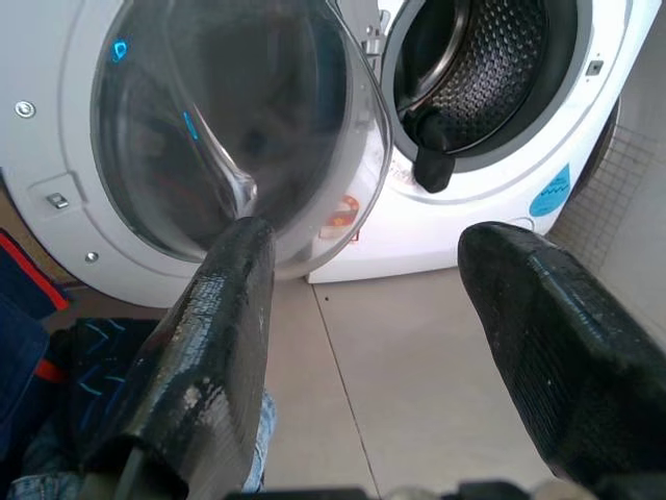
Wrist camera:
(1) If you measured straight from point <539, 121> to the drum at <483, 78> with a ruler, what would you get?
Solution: 12 centimeters or so.
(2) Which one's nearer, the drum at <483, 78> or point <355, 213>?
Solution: It's point <355, 213>.
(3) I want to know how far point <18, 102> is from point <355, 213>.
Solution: Approximately 31 centimeters.
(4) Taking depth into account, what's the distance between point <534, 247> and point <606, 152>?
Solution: It comes to 90 centimeters.
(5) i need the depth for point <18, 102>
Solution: Around 29 centimeters.
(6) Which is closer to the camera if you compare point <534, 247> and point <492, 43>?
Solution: I'd say point <534, 247>.
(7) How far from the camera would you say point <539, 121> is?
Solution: It's 71 centimeters away.
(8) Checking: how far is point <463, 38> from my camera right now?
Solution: Roughly 74 centimeters.
